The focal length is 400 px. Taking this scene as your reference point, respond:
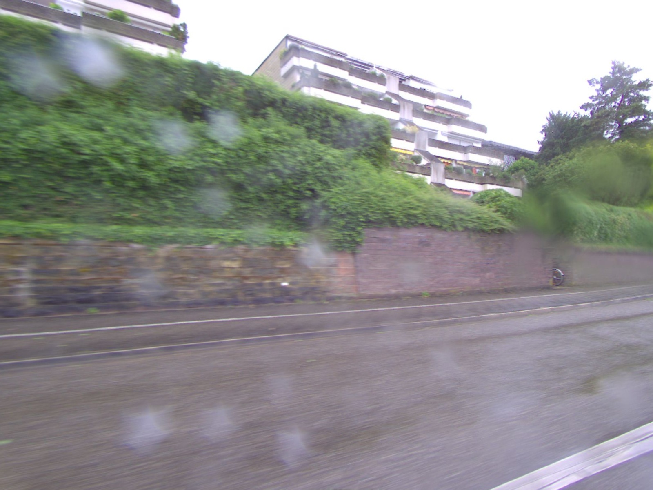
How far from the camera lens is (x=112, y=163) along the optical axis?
27.6ft

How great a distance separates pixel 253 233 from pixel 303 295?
188 cm

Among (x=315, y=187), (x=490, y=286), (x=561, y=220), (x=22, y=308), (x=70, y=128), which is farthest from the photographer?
(x=561, y=220)

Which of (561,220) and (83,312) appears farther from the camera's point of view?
(561,220)

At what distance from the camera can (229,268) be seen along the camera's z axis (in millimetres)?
9143

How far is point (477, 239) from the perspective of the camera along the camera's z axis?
517 inches

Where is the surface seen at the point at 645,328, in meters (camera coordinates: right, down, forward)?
(6.33, 1.59, 7.72)

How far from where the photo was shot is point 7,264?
23.9 ft

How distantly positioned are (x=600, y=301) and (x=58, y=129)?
14.0 m

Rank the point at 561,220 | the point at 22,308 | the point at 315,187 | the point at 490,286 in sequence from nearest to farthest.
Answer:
the point at 22,308 → the point at 315,187 → the point at 490,286 → the point at 561,220

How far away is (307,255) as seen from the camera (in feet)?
33.1

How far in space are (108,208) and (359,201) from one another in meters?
5.79

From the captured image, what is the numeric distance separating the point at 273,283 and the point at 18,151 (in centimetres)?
557

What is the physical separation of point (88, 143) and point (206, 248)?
3.04m

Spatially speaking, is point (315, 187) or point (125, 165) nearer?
point (125, 165)

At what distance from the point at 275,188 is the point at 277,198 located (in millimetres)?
274

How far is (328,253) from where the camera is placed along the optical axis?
1042 centimetres

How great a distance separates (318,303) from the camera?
9.73 meters

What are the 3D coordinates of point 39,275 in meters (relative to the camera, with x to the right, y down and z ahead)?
(-5.17, 0.54, 7.47)

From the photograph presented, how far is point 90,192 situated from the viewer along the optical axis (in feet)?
27.8

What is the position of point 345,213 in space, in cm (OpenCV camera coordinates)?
(51, -79, 1043)

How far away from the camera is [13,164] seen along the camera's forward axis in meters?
7.96

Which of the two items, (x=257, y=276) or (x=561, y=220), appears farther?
(x=561, y=220)
